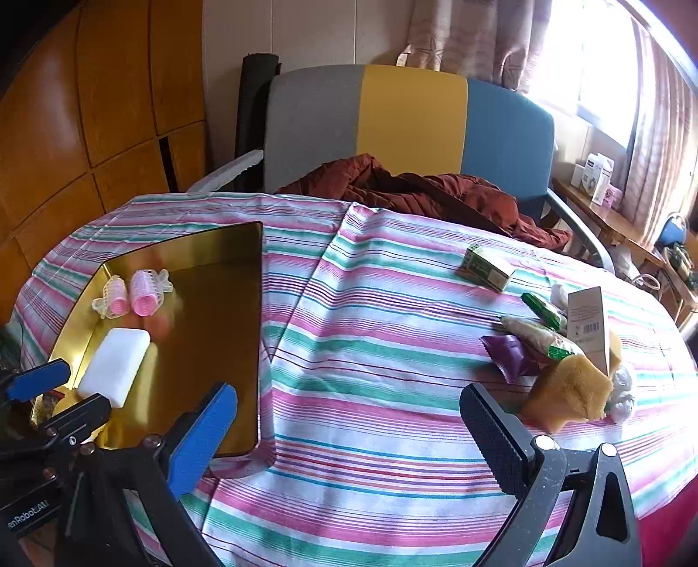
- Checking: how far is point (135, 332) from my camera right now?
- 8.7 inches
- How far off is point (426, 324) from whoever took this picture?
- 10.7 inches
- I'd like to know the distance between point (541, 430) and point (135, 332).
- 16.4 inches
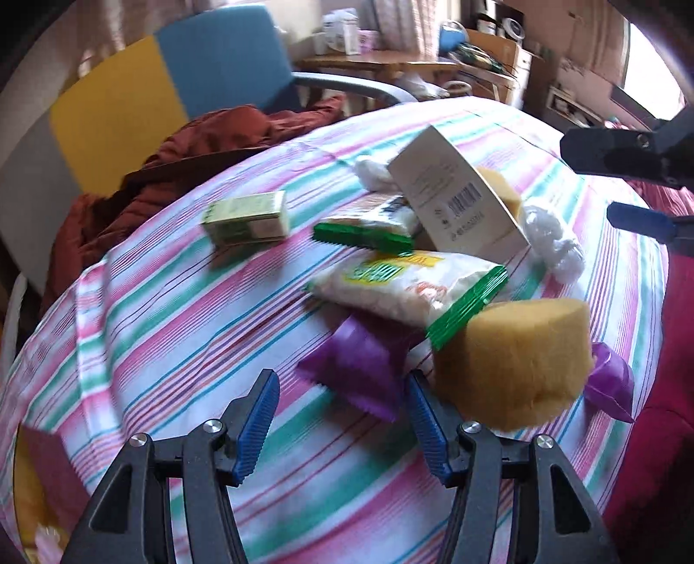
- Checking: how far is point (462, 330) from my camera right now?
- 3.7 inches
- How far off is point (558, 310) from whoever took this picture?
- 3.0 inches
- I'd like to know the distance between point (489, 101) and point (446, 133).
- 13.2 inches
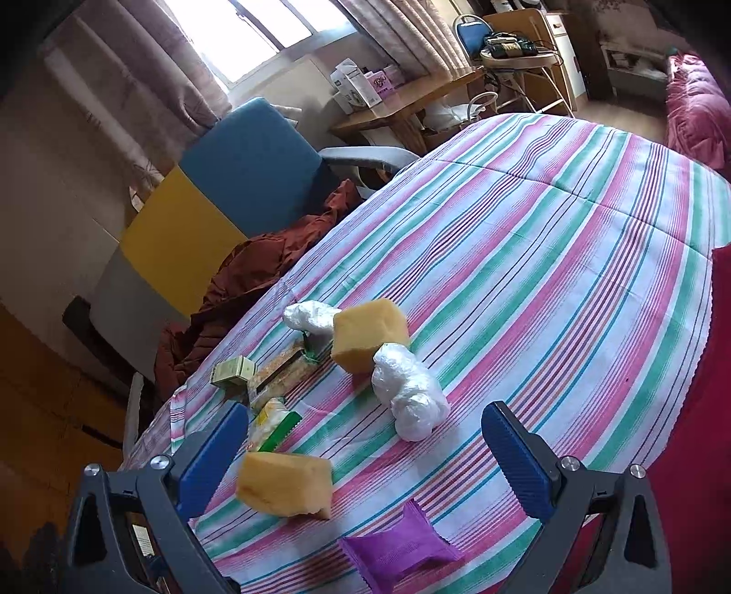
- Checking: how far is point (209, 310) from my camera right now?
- 21.4 inches
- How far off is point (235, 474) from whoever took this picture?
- 10.6 inches
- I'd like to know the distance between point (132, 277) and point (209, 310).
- 23.0 inches
